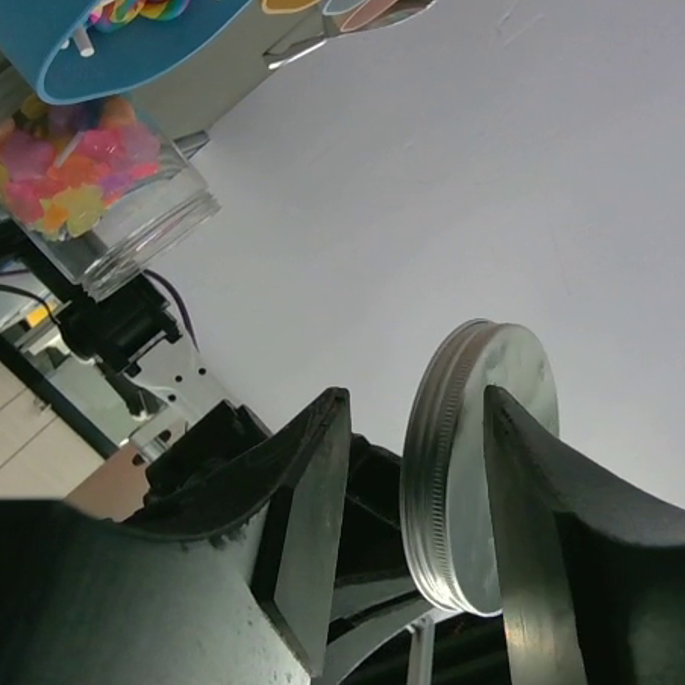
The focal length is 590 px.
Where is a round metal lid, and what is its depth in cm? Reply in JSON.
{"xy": [444, 509], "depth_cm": 14.1}
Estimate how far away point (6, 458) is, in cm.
395.8
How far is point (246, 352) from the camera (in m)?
0.938
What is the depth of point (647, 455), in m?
0.933
